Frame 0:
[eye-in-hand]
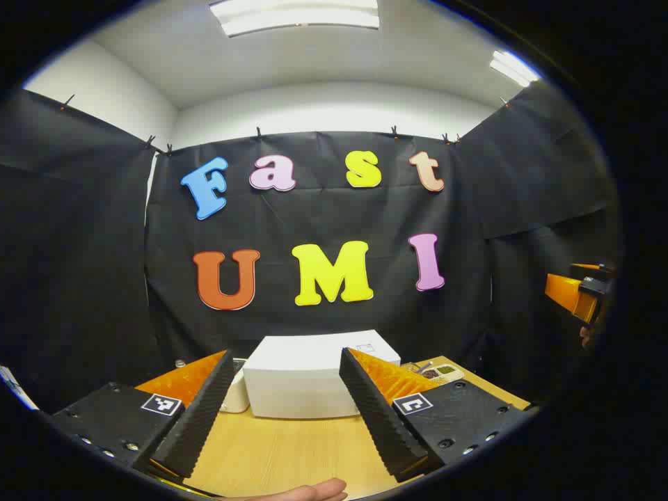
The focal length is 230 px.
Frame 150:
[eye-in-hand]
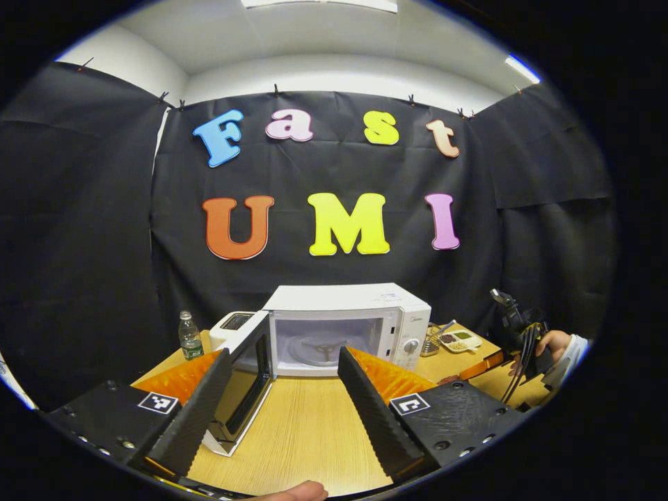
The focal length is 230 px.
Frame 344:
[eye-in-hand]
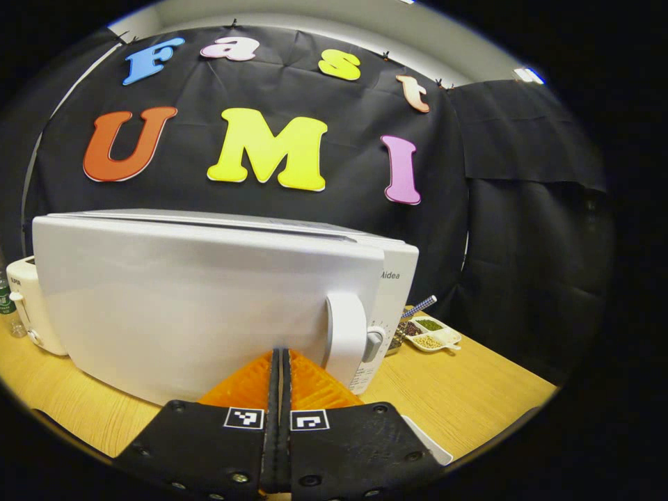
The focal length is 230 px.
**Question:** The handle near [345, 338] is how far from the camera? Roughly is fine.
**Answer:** 119 millimetres

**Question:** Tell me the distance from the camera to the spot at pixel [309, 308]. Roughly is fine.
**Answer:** 132 millimetres

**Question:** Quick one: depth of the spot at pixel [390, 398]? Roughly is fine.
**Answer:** 243 millimetres

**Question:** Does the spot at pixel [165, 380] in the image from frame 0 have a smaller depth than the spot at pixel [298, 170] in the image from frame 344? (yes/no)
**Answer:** yes

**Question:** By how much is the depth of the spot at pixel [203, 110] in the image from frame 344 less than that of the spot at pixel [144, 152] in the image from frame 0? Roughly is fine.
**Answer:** 258 millimetres

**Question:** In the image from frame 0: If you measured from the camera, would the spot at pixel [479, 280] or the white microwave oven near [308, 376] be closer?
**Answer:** the white microwave oven near [308, 376]

